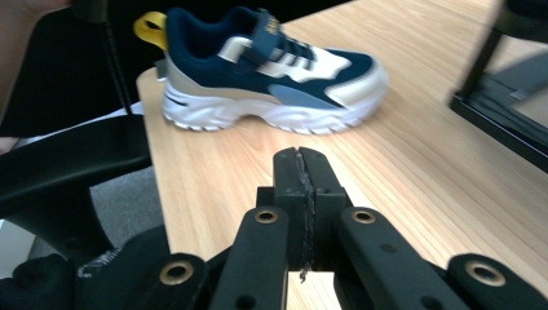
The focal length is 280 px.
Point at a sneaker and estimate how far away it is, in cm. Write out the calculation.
Pixel: (244, 71)
Endpoints: (167, 67), (386, 74)
Span in pixels = sqrt((386 - 167)^2 + (74 - 67)^2) = 219 px
Physical span ≈ 20.2 cm
Distance from the camera = focal length * physical span / span in pixels = 280 * 20.2 / 219 = 25.8 cm
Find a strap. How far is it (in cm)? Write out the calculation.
Pixel: (149, 26)
Endpoints: (135, 32), (164, 31)
Span in pixels = sqrt((164 - 135)^2 + (32 - 31)^2) = 29 px
Physical span ≈ 2.7 cm
Distance from the camera = focal length * physical span / span in pixels = 280 * 2.7 / 29 = 26.1 cm
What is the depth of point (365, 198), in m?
0.218
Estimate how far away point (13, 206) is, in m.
0.294
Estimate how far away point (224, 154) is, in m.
0.267
